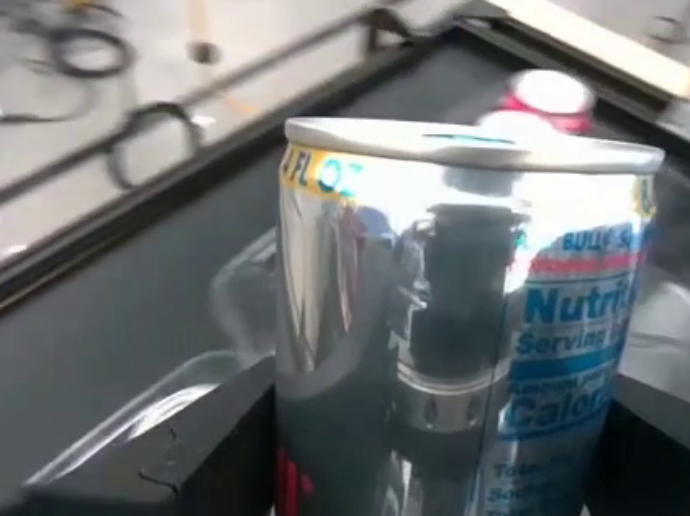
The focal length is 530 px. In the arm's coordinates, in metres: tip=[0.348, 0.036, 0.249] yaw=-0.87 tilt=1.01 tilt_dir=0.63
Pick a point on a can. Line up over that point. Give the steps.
Can: at (466, 318)
Going straight down, the gripper lands at: (420, 382)
Error right in the image ≈ -0.002 m
Error up in the image ≈ -0.014 m (measured in the arm's xy plane; from this camera angle, the point appears above the landing spot)
Image right, in the arm's axes = (cos(yaw), sin(yaw)) = (cos(-0.87), sin(-0.87)) = (0.645, -0.764)
Image up, in the arm's axes = (-sin(yaw), cos(yaw)) = (0.764, 0.645)
Move = error right × image right + error up × image up = -0.002 × (0.645, -0.764) + (-0.014) × (0.764, 0.645) = (-0.012, -0.008) m
Target = tip + move = (0.348, 0.036) + (-0.012, -0.008) = (0.336, 0.028) m
Length of the move = √((-0.012)² + (-0.008)²) = 0.014 m
Lined up already (within 0.02 m)? 0.014 < 0.02, so yes
